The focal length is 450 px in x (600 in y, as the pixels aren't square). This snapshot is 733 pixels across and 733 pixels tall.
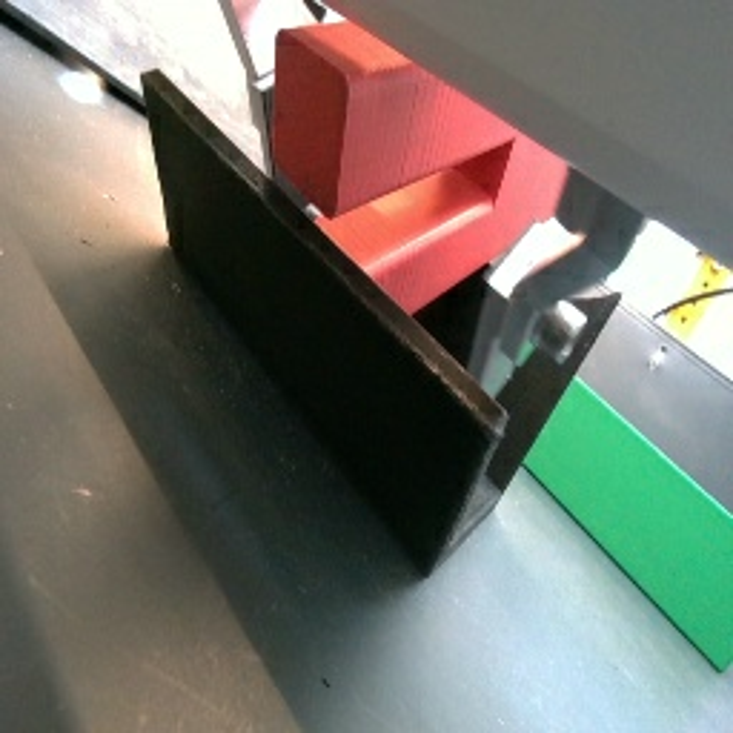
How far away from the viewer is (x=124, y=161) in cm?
19.5

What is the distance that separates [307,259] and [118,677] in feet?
0.214

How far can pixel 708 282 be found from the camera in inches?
21.62

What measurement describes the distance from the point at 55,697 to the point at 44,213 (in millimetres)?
103

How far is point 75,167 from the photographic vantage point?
0.153m

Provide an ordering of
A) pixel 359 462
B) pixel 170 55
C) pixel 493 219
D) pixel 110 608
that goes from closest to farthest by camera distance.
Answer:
pixel 110 608 < pixel 359 462 < pixel 493 219 < pixel 170 55

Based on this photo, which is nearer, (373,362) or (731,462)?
(373,362)

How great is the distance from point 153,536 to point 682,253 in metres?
0.682

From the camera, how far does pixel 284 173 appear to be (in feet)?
0.364

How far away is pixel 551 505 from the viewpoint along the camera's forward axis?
0.245 m

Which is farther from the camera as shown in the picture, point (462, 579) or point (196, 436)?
point (462, 579)

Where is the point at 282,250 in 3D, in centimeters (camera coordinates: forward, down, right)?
(10.2, -2.0, -1.7)

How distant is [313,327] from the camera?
0.339 feet

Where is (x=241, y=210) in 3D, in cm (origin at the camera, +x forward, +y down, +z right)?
(10.9, -2.9, -2.8)

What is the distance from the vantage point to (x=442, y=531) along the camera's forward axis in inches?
3.77

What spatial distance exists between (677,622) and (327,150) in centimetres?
25.1

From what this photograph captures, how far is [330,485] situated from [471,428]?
43 mm

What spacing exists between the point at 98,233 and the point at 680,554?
0.914 feet

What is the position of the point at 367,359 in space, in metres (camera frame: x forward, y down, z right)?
(0.092, -0.001, 0.002)

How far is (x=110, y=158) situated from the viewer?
184 millimetres

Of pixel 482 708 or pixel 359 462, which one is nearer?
pixel 482 708

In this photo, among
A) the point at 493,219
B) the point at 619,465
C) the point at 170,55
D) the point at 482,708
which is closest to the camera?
the point at 482,708

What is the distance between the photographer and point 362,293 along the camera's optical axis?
0.088 meters
